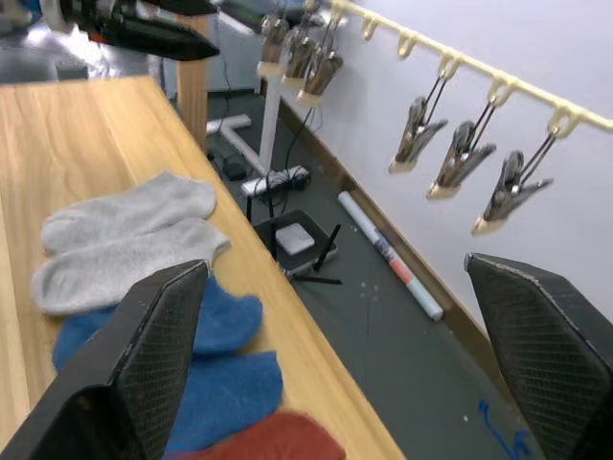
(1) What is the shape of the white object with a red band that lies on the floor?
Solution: It is long and cylindrical.
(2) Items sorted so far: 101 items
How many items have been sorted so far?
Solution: A total of 101 items have been sorted so far.
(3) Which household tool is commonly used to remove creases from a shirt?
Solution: A clothes iron
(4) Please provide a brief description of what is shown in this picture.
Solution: Grey, blue and red fabric items that resemble socks lie on a wooden table, beside a rail of hanging metal clips in front of a pale wall, with dark gripper fingers at the edges of the view.
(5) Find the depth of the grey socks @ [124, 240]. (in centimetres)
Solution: 38 cm
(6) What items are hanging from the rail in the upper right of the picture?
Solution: Metal clips
